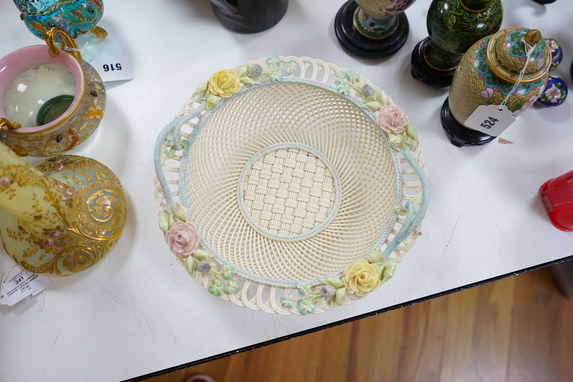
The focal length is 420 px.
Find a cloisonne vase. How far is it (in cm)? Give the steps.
Pixel: (494, 81)
Edge pixels: (446, 131), (540, 34)
Apparent size = sqrt((540 - 446)^2 + (131 - 34)^2) = 135 px
Physical size ≈ 11.6 cm
Depth = focal length * physical size / apparent size = 420 * 11.6 / 135 = 36.1 cm
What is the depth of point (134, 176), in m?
0.459
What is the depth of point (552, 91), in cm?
47.1
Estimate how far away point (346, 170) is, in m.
0.441
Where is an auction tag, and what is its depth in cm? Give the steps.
Pixel: (490, 119)
Edge pixels: (464, 122), (514, 117)
Apparent size = sqrt((514 - 464)^2 + (122 - 117)^2) = 50 px
Physical size ≈ 4.6 cm
Depth = focal length * physical size / apparent size = 420 * 4.6 / 50 = 38.6 cm
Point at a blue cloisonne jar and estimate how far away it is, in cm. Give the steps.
Pixel: (553, 81)
Edge pixels: (552, 107), (556, 40)
Apparent size = sqrt((556 - 552)^2 + (107 - 40)^2) = 67 px
Physical size ≈ 7.6 cm
Depth = focal length * physical size / apparent size = 420 * 7.6 / 67 = 47.6 cm
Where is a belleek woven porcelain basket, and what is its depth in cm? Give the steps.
Pixel: (290, 186)
Edge pixels: (157, 172), (427, 200)
Apparent size = sqrt((427 - 157)^2 + (200 - 172)^2) = 271 px
Physical size ≈ 26.9 cm
Depth = focal length * physical size / apparent size = 420 * 26.9 / 271 = 41.7 cm
